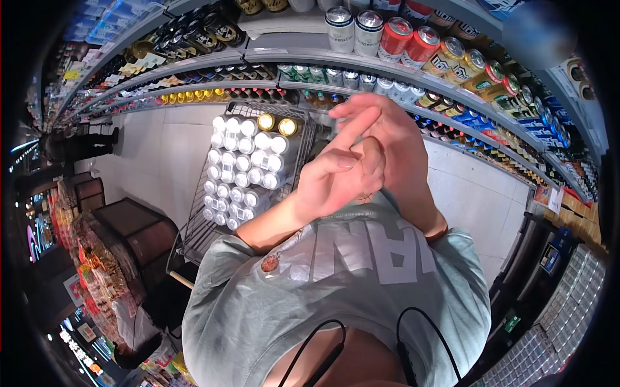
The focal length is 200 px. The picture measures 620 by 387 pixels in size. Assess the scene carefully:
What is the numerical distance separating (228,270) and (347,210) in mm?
227

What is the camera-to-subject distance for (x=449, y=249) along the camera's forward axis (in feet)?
0.94

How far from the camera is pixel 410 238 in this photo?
262 millimetres

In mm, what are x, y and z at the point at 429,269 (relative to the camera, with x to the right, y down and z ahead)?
(158, 93, 220)

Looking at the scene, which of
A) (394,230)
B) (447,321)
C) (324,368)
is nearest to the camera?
(324,368)

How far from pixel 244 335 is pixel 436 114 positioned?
1.02m

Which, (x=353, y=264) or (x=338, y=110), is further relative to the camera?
(x=353, y=264)

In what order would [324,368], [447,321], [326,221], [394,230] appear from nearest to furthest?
[324,368] < [447,321] < [394,230] < [326,221]

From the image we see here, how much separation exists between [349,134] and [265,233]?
212 millimetres

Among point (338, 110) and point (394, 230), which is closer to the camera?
point (338, 110)

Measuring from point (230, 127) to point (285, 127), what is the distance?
0.21 meters

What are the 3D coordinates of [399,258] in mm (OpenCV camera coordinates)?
(116, 76, 234)

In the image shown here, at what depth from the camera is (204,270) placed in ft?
0.95

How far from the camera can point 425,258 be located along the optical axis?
23.3 cm

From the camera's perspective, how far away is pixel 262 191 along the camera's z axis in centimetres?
78.2

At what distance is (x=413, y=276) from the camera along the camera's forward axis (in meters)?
0.21

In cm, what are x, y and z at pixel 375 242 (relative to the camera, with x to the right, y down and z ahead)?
(8.8, 5.9, 26.2)

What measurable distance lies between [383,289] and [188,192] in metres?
2.13

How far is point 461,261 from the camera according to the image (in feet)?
0.84

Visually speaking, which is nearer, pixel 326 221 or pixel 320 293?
pixel 320 293

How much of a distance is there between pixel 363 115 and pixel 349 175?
88 millimetres

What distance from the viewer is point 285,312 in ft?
0.61

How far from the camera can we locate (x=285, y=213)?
0.29 meters
